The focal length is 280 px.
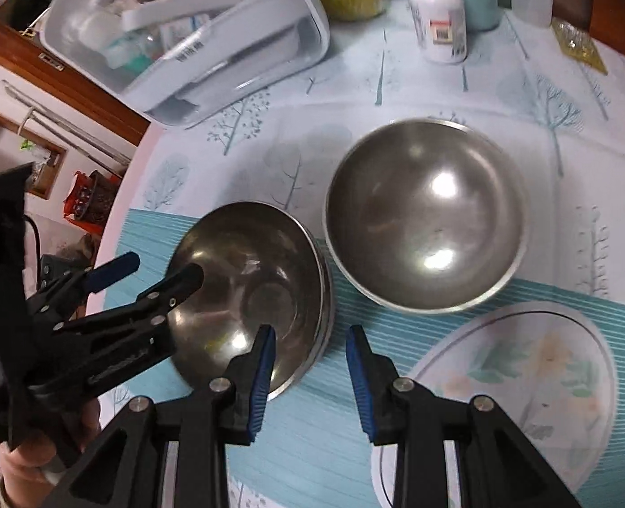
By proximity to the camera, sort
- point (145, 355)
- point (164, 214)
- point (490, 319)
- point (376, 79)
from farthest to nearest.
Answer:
point (164, 214)
point (376, 79)
point (490, 319)
point (145, 355)

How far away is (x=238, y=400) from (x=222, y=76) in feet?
1.024

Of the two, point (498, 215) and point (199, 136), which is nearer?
point (498, 215)

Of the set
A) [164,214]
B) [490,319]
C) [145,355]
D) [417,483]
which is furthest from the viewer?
[164,214]

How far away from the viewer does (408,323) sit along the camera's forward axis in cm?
16.8

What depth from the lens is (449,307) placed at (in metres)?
0.111

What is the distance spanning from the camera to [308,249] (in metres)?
0.145

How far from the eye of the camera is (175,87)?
0.763 ft

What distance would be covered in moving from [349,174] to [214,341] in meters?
0.139

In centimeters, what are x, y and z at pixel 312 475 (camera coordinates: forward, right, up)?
(16.1, 0.0, -17.1)

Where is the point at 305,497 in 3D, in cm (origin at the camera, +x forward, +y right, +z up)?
(15.6, -0.5, -19.6)

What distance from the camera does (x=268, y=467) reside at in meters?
0.175

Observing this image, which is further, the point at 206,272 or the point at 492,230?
the point at 206,272

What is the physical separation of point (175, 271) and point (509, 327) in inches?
8.99

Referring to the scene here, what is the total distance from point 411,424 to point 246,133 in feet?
0.959

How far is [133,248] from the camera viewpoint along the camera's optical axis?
0.311m

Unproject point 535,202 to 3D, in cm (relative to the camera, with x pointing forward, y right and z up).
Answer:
(14.8, 16.2, 3.9)

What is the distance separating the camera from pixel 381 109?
21.5 cm

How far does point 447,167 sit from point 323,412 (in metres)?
0.181

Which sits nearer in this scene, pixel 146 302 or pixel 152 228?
pixel 146 302

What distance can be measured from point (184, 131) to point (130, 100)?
4.05 inches

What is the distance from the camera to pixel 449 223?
0.150m

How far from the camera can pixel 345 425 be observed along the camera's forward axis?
16.5 cm
